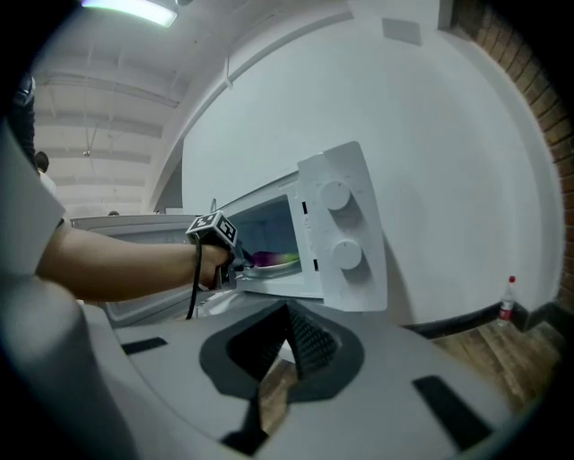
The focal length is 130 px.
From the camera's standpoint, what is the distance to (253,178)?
736 mm

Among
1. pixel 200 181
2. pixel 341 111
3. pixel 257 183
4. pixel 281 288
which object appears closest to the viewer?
pixel 281 288

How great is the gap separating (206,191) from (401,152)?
4.188ft

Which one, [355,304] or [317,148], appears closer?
[355,304]

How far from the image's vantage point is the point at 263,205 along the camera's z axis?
0.903ft

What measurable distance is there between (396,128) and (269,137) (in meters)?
0.617

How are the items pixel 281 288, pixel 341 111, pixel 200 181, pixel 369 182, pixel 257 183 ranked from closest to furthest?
1. pixel 369 182
2. pixel 281 288
3. pixel 341 111
4. pixel 257 183
5. pixel 200 181

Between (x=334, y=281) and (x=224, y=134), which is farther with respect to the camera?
(x=224, y=134)

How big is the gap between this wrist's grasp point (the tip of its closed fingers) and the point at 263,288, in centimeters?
21.9

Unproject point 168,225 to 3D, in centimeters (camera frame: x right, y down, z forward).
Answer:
(-28.8, -1.7, 26.4)

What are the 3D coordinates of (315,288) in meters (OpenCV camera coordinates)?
(0.049, 0.102, 0.232)

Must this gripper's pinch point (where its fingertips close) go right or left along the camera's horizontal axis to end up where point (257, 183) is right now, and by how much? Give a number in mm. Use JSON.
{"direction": "left", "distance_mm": 162}

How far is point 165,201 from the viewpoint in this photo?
3.250 m

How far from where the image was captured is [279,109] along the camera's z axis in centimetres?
61.8

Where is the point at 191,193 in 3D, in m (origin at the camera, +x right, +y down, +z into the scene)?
(-0.982, -0.393, 1.183)

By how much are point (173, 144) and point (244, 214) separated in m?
2.357

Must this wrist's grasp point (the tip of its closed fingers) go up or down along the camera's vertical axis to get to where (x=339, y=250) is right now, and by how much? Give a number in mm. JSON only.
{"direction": "up", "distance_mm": 31}

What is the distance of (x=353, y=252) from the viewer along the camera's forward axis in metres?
0.150

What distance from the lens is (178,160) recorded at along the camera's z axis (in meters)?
1.737

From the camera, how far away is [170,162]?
1.700 metres

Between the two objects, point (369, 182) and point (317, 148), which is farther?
point (317, 148)

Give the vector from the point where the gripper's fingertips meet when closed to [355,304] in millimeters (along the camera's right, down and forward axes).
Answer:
(103, 49, 63)

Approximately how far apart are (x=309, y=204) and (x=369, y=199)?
0.252 feet

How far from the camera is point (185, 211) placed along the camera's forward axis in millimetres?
1287

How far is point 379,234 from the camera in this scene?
14.6 centimetres

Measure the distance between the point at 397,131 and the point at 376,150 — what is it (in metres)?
0.126

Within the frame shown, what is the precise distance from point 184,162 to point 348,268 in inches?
78.04
